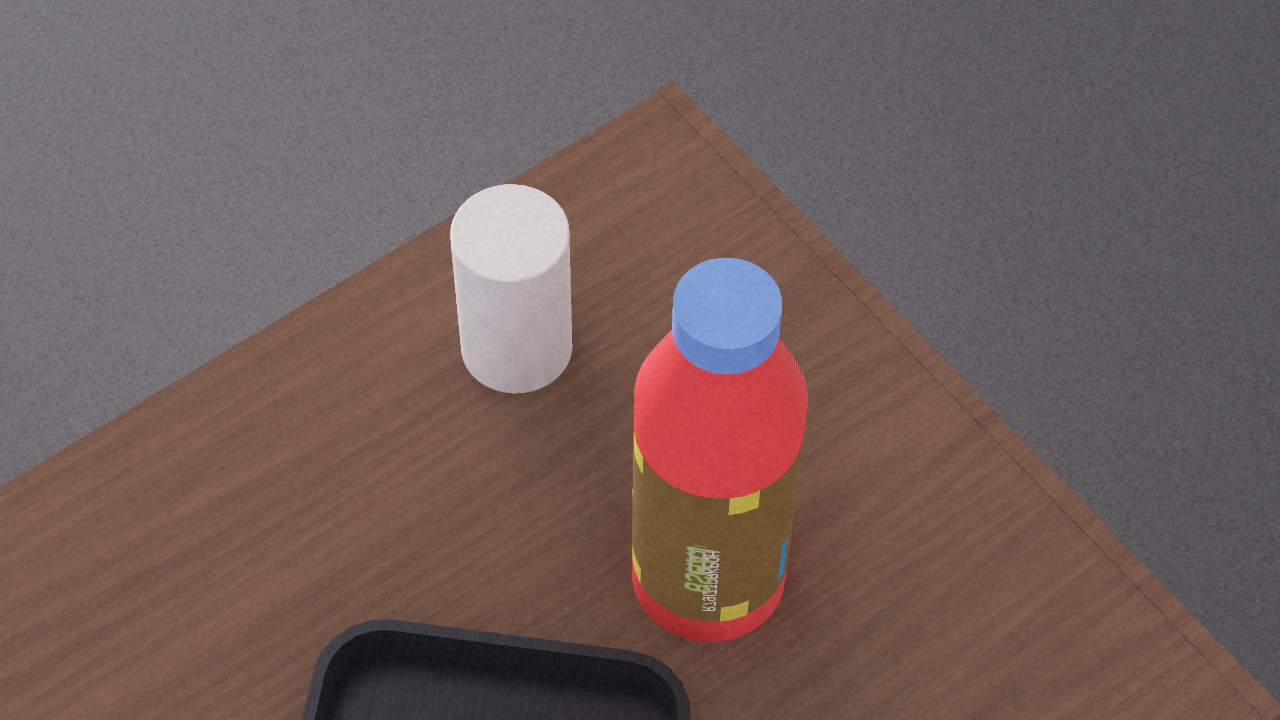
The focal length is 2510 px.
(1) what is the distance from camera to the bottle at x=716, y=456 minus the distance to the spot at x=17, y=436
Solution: Roughly -0.99 m.
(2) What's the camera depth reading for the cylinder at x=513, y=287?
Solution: Roughly 0.80 m.
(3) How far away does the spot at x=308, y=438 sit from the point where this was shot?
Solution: Roughly 0.85 m.
